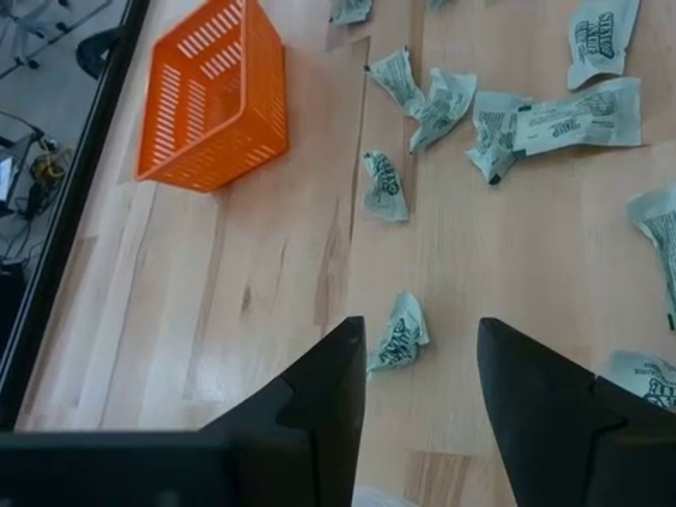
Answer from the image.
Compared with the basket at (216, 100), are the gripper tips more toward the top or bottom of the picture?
bottom
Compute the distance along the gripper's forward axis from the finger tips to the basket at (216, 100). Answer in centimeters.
34.1
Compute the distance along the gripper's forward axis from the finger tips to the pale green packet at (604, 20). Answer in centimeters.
16.8
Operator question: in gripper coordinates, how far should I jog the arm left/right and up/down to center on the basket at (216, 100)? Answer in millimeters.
162 to the left; 49 up
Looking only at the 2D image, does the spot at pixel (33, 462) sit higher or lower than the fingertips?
lower
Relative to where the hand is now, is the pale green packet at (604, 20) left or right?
right
